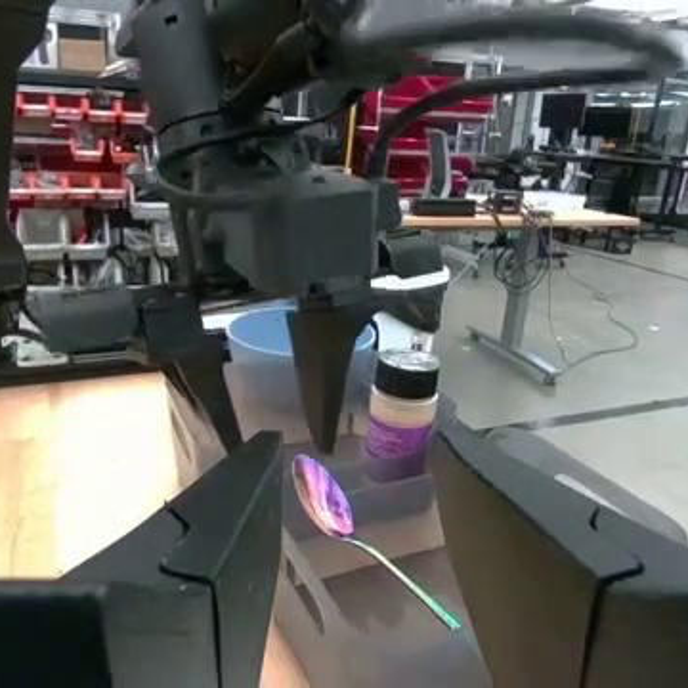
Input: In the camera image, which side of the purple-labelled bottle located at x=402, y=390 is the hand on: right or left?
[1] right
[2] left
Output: [2]
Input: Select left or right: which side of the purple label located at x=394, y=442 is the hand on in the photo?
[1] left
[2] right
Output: [1]
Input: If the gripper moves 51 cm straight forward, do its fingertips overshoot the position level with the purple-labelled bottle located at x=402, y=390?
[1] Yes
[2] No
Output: [1]
